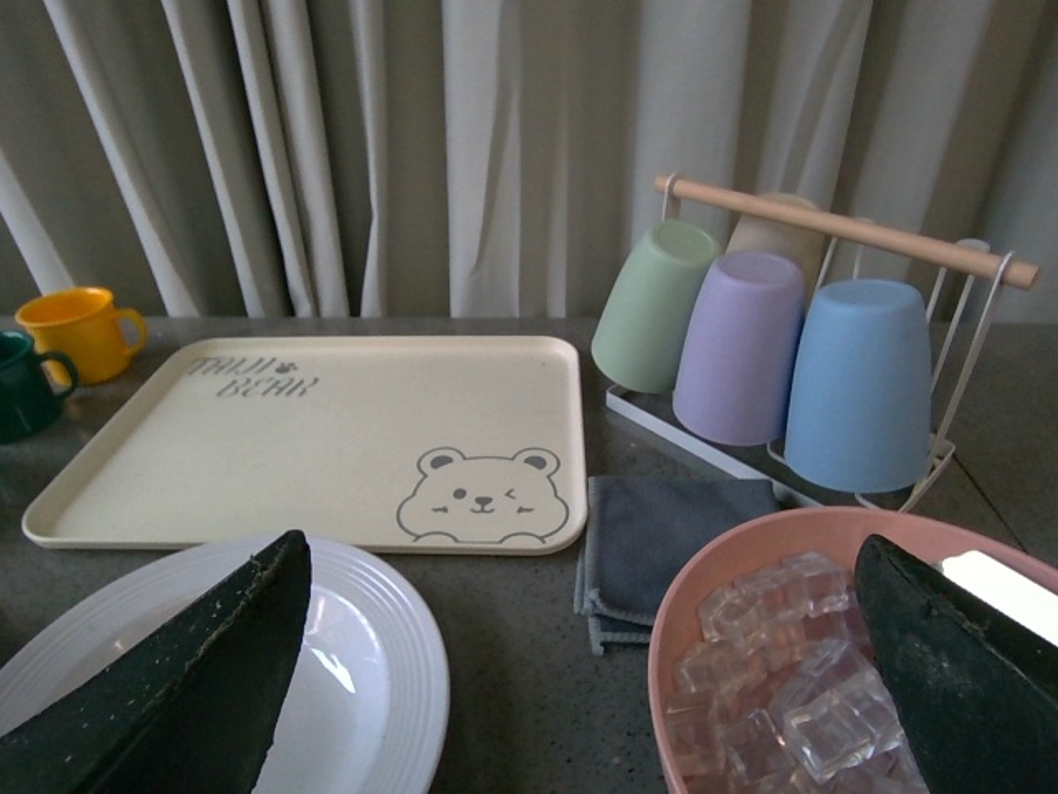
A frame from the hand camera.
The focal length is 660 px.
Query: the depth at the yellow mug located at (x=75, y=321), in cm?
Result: 56
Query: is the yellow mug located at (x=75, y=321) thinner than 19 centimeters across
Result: yes
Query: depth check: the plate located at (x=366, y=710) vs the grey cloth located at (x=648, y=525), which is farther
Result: grey cloth
